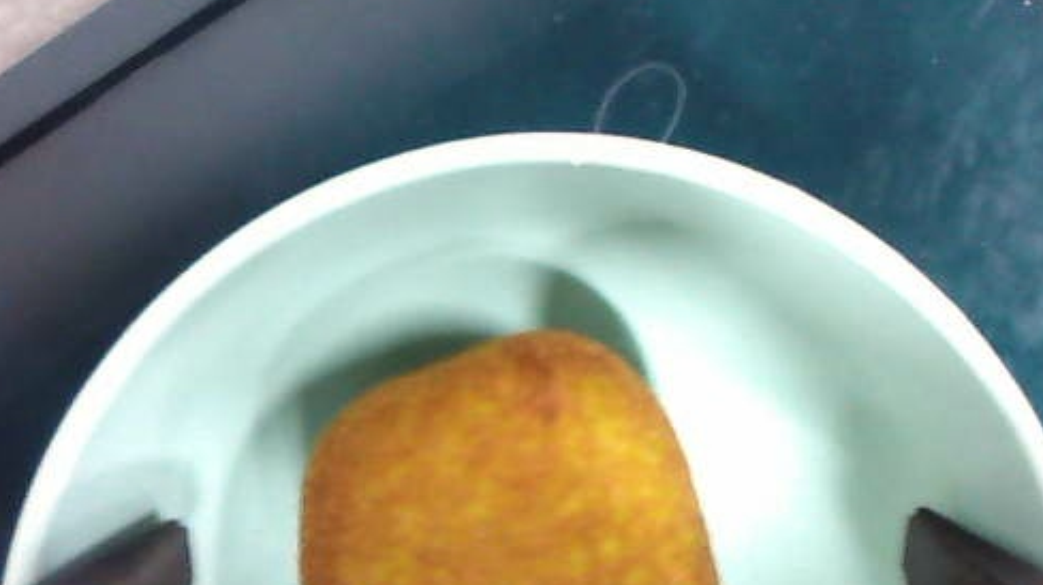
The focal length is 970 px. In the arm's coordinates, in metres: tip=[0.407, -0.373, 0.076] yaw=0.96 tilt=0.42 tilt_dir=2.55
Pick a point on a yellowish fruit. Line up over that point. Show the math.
Yellowish fruit: at (511, 575)
Going straight down, the gripper lands at: (560, 541)
Gap right in the image ≈ -0.006 m
Gap up in the image ≈ -0.003 m
Image right, in the arm's axes = (cos(yaw), sin(yaw)) = (cos(0.96), sin(0.96)) = (0.574, 0.819)
Image up, in the arm's axes = (-sin(yaw), cos(yaw)) = (-0.819, 0.574)
Move = gap right * image right + gap up * image up = -0.006 * (0.574, 0.819) + (-0.003) * (-0.819, 0.574) = (-0.001, -0.007) m
New position = tip + move = (0.407, -0.373) + (-0.001, -0.007) = (0.406, -0.380) m
Length of the move = sqrt((-0.001)^2 + (-0.007)^2) = 0.007 m
Lined up to begin with (within 0.02 m)? 0.007 < 0.02, so yes
